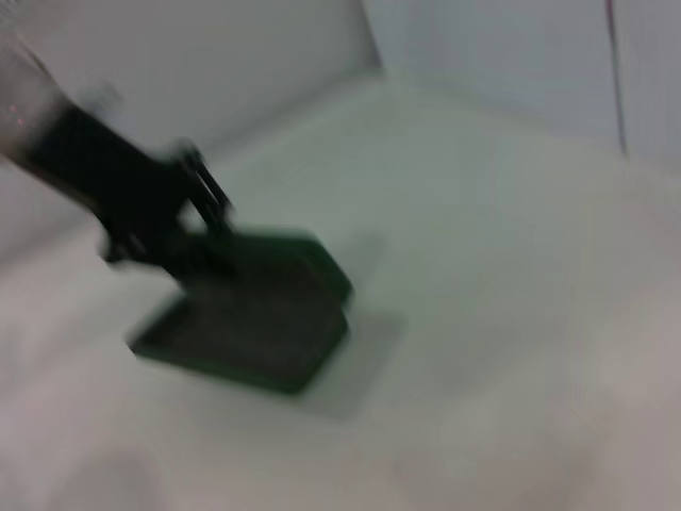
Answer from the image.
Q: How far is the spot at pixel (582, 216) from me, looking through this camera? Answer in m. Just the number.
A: 0.475
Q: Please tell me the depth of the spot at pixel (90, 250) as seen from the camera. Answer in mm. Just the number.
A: 673
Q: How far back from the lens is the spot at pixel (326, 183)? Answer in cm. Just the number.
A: 63.3
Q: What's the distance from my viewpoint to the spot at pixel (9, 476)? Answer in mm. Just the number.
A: 445
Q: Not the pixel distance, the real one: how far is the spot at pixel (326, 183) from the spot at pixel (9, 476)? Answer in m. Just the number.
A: 0.360
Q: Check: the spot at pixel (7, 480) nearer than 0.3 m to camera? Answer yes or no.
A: No.
